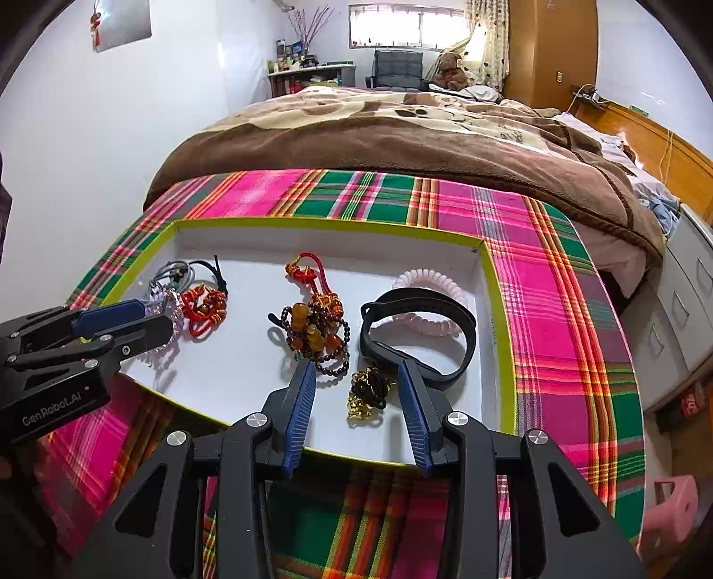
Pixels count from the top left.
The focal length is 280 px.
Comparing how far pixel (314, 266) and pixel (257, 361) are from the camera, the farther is pixel (314, 266).
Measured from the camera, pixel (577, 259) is 21 cm away.
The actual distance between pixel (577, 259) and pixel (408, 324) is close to 21 cm.
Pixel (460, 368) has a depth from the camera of 13 cm.
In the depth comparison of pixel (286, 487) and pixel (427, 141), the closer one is pixel (286, 487).
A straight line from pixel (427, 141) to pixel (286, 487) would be 74 cm long.
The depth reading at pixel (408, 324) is 17 cm.
